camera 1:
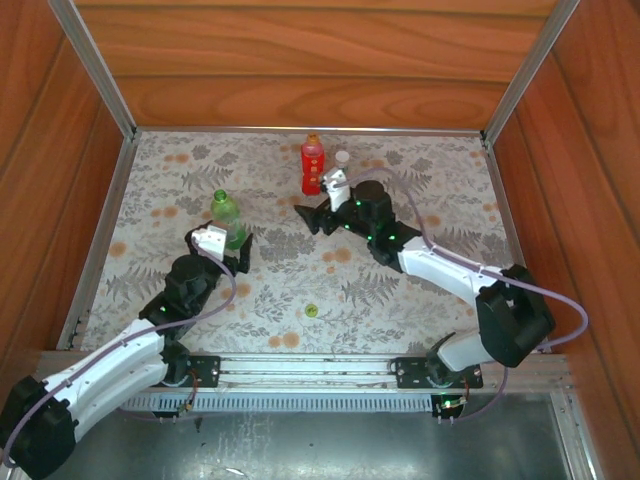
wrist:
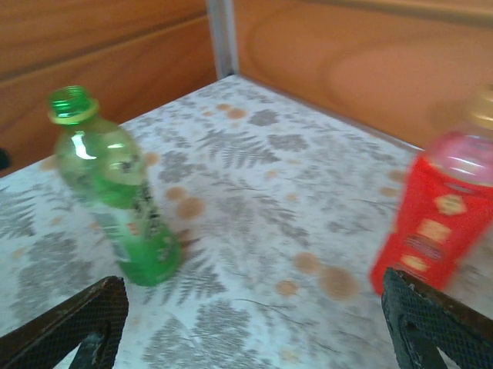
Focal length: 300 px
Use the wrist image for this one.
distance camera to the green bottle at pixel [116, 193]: 238 mm
